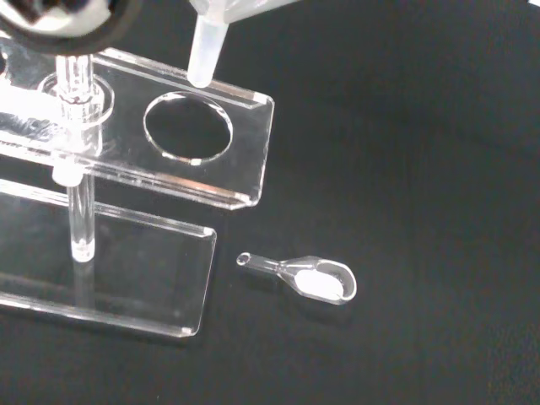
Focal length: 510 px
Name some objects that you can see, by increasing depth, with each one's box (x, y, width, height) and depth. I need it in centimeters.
1. clear glass tube: [56, 56, 44, 206], 25.0 cm
2. clear acrylic rack: [0, 32, 274, 306], 25.9 cm
3. white powder: [294, 270, 49, 30], 44.7 cm
4. clear glass weighing scoop: [237, 252, 120, 53], 44.9 cm

